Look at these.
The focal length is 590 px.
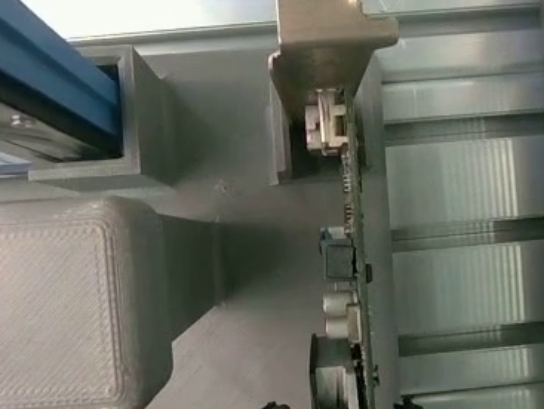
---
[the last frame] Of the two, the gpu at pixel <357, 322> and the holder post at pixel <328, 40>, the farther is the gpu.
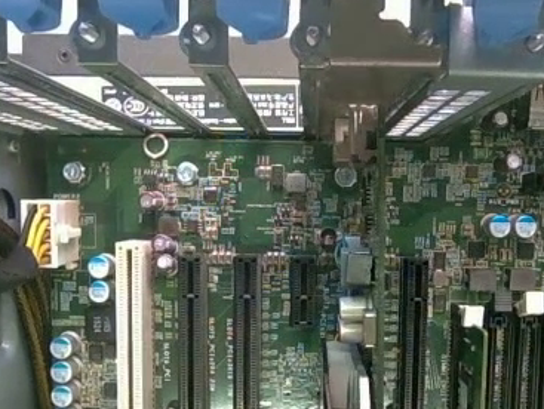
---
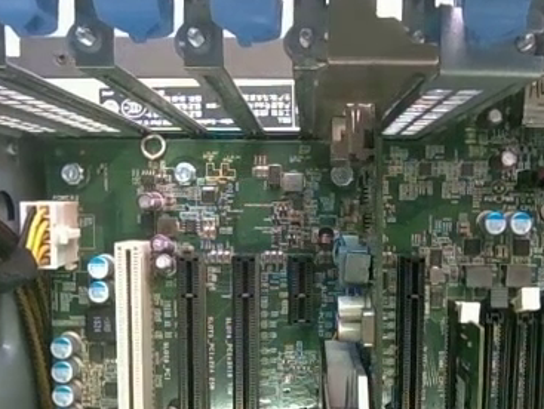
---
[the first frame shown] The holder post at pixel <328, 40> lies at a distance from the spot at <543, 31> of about 0.15 m.
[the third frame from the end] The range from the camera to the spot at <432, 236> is 0.22 m.
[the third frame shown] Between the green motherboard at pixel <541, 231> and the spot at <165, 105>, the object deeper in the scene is the green motherboard at pixel <541, 231>.
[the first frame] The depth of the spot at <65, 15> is 0.23 m.
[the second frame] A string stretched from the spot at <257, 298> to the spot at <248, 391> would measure 0.04 m.
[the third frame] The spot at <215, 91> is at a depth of 0.14 m.
